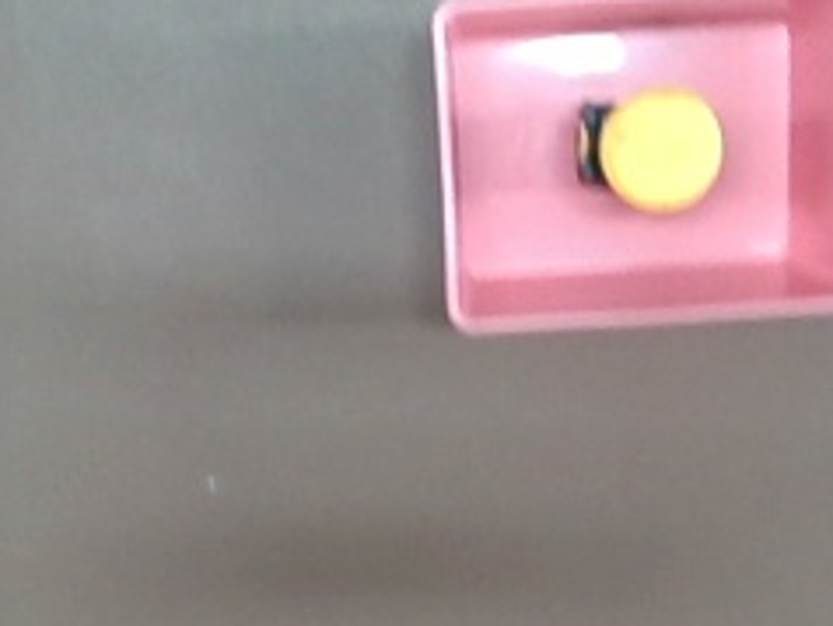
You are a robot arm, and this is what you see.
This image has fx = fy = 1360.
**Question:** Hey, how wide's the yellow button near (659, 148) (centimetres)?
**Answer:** 4.0 centimetres

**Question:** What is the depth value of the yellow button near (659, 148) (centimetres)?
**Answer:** 44.2 centimetres

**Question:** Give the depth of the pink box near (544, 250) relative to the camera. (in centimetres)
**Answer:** 52.7 centimetres

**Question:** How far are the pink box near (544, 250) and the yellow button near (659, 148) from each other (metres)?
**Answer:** 0.092 metres

